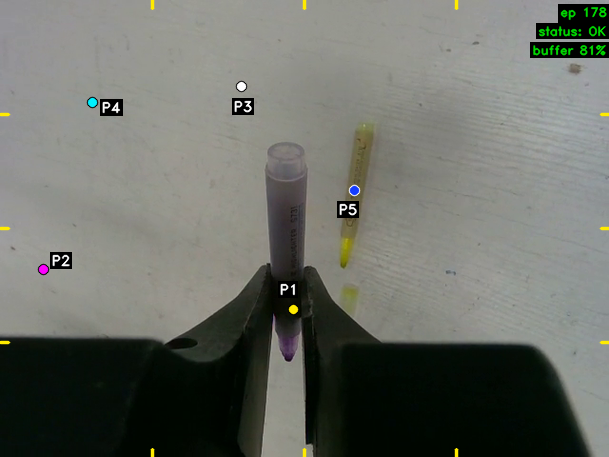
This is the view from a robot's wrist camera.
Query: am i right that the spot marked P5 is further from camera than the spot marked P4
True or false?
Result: false
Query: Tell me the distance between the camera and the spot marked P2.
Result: ~15.9 inches
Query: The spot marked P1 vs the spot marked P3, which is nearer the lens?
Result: the spot marked P1
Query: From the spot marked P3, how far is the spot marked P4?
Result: ~5.8 inches
